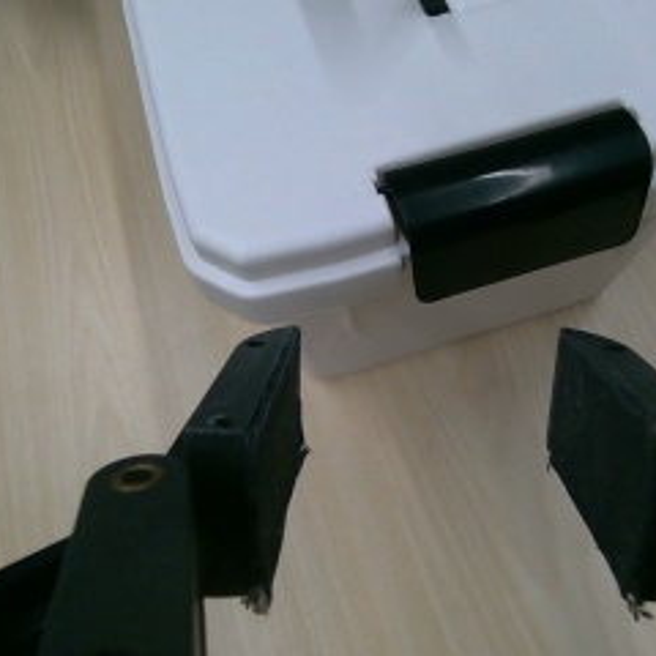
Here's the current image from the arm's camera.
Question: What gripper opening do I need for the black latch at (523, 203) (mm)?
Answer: I'd say 36 millimetres.

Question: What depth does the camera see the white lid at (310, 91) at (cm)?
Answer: About 16 centimetres from the camera.

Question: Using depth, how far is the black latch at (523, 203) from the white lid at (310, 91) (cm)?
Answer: Roughly 7 centimetres in a straight line.

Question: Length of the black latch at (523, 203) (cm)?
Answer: Estimated 6 centimetres.

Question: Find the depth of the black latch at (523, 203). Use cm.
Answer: 15 centimetres.

